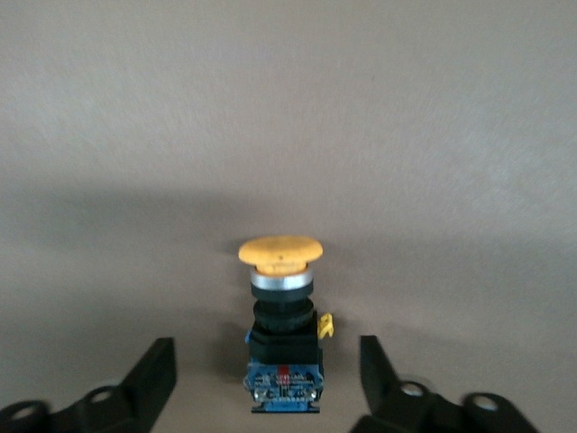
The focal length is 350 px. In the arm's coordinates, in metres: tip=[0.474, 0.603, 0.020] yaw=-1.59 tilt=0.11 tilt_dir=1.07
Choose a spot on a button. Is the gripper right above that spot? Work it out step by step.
Button: pixel (281, 325)
Spot straight below the gripper: (267, 344)
Gap right in the image ≈ 0.008 m
Gap up in the image ≈ 0.012 m
Image right, in the arm's axes = (cos(yaw), sin(yaw)) = (cos(-1.59), sin(-1.59)) = (-0.019, -1.000)
Image up, in the arm's axes = (-sin(yaw), cos(yaw)) = (1.000, -0.019)
Move = gap right * image right + gap up * image up = 0.008 * (-0.019, -1.000) + 0.012 * (1.000, -0.019) = (0.012, -0.008) m
Goal = tip + move = (0.474, 0.603) + (0.012, -0.008) = (0.486, 0.595) m
Length of the move = sqrt(0.012^2 + (-0.008)^2) = 0.014 m
Lined up (within 0.02 m)? 0.014 < 0.02, so yes
